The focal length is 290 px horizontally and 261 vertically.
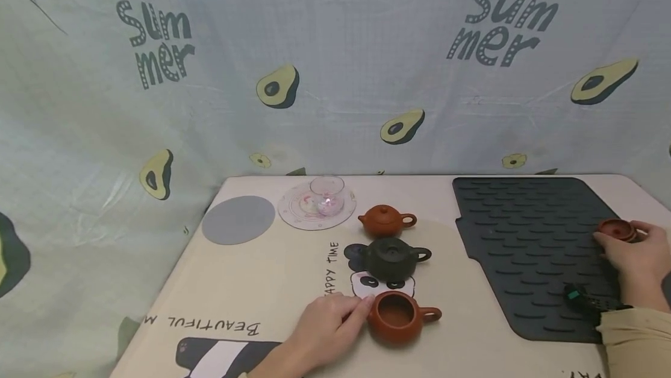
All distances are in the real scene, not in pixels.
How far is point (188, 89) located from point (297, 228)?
1.191 ft

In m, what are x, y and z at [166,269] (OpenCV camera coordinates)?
(-0.307, 0.163, 0.527)

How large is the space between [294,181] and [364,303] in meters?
0.41

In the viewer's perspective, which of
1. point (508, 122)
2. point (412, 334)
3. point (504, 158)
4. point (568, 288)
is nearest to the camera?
point (412, 334)

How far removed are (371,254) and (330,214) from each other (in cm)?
16.0

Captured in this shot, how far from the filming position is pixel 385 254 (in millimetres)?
492

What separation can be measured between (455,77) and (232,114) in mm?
465

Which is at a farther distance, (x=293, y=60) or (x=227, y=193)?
(x=227, y=193)

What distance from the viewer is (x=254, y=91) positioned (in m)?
0.57

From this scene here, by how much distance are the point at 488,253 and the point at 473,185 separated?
0.708 feet

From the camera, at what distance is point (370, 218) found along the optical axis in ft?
1.83

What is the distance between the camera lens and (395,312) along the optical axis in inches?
17.88

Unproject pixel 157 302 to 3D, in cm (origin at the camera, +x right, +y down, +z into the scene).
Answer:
(-29.9, 21.1, 48.8)

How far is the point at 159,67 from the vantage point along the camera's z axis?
462 millimetres

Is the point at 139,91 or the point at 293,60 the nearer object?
the point at 139,91

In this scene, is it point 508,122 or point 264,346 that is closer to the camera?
point 264,346

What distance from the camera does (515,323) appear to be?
43.8 centimetres

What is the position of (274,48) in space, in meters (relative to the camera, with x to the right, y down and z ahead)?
(-0.110, -0.279, 0.511)

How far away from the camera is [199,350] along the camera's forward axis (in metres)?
0.43

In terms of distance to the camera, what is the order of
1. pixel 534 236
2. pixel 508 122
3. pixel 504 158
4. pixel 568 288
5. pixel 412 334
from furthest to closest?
pixel 504 158 → pixel 508 122 → pixel 534 236 → pixel 568 288 → pixel 412 334

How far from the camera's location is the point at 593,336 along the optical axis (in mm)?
417

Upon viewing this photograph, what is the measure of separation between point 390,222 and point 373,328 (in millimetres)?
211

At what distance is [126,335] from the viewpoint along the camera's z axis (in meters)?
0.44
